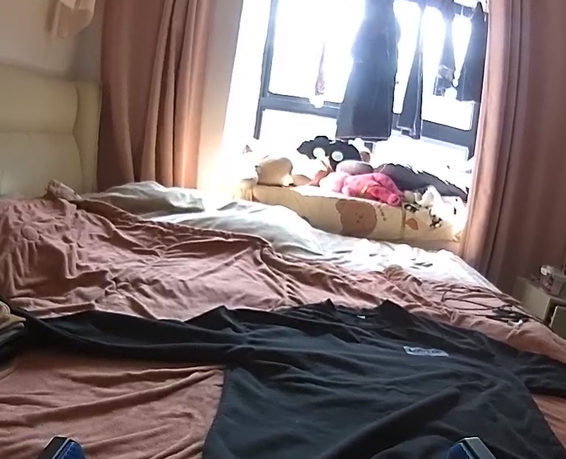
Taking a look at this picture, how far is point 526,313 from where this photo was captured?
1183 mm

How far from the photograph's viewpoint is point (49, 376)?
21.58 inches

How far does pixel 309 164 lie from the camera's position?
7.550 ft

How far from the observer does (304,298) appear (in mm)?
1076

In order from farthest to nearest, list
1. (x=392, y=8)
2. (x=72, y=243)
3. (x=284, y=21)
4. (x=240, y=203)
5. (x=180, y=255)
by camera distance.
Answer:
(x=284, y=21), (x=392, y=8), (x=240, y=203), (x=180, y=255), (x=72, y=243)

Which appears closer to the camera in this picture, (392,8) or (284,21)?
(392,8)

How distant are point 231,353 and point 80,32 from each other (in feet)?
6.14

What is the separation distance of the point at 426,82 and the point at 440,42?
0.28 metres

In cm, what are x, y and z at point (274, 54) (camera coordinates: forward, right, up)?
(278.7, -4.5, 120.4)

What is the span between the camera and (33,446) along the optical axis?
38.6 cm

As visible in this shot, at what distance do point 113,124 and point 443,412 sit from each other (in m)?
1.95

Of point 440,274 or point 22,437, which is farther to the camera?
point 440,274

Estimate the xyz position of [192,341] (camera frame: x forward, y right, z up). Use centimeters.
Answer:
(74.0, -16.3, -19.8)

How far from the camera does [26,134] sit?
1499 millimetres

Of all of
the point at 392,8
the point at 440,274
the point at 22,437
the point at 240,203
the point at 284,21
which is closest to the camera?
the point at 22,437

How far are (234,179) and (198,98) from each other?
447 mm

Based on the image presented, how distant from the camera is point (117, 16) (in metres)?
1.86

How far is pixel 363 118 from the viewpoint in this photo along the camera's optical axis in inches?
92.95

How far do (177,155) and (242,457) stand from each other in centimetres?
177.1

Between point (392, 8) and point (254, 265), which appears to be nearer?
point (254, 265)

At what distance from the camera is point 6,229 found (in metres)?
0.91

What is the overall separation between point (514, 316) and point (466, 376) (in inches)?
18.28

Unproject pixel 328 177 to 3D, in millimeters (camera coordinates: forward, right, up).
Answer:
(2365, 251, 288)
